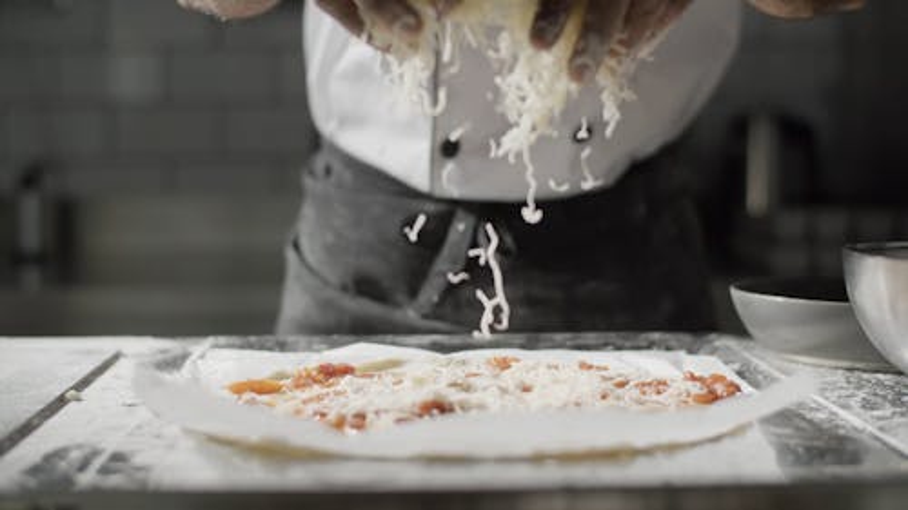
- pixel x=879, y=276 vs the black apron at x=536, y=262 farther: The black apron at x=536, y=262
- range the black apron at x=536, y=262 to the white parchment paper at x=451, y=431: 0.47 m
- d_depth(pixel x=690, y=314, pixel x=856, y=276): 0.36 m
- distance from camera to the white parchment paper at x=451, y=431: 1.00 m
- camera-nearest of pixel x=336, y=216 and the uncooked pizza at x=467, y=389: The uncooked pizza at x=467, y=389
